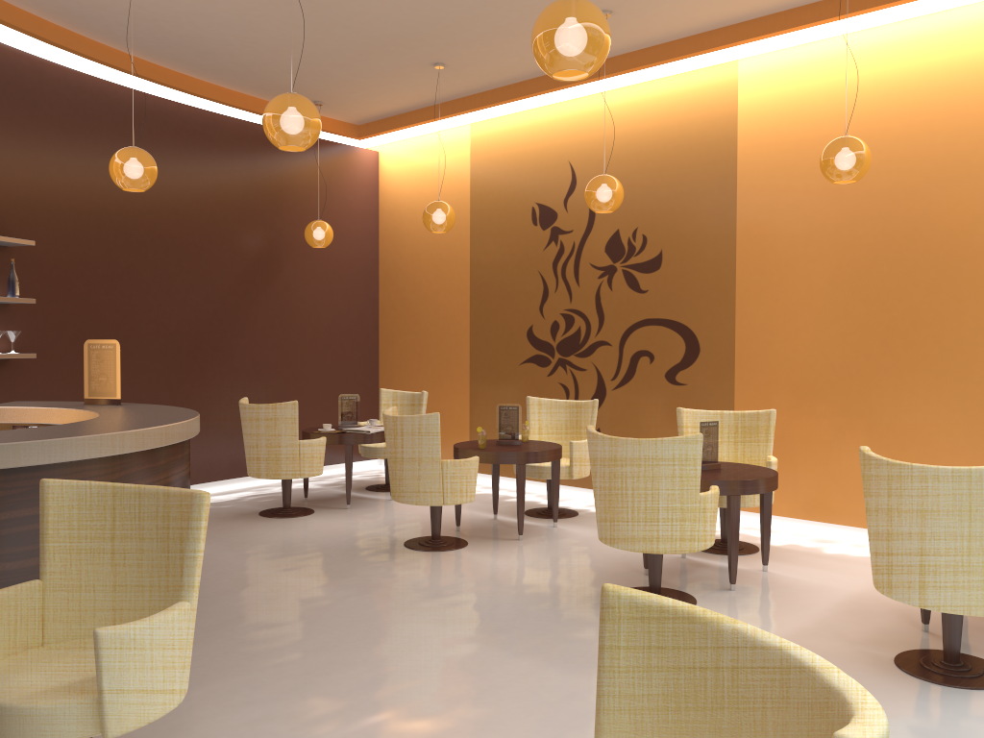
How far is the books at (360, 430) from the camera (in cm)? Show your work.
Edges: (341, 428), (384, 430)
Real span ≈ 39.9 cm
Apparent span = √((384 - 341)² + (430 - 428)²) = 43 px
Focal length ≈ 850 px
Depth = focal length · real span / apparent span = 850 · 39.9 / 43 = 788.7 cm
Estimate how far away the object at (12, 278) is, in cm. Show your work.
Edges: (13, 258), (11, 297)
Real span ≈ 29.7 cm
Apparent span = √((13 - 11)² + (297 - 258)²) = 39 px
Depth = focal length · real span / apparent span = 850 · 29.7 / 39 = 647.3 cm
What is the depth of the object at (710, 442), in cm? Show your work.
Edges: (708, 421), (710, 469)
Real span ≈ 31.5 cm
Apparent span = √((710 - 708)² + (469 - 421)²) = 48 px
Depth = focal length · real span / apparent span = 850 · 31.5 / 48 = 557.8 cm
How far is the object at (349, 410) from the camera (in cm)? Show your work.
Edges: (349, 393), (349, 427)
Real span ≈ 32.3 cm
Apparent span = 427 - 393 = 34 px
Depth = focal length · real span / apparent span = 850 · 32.3 / 34 = 807.5 cm
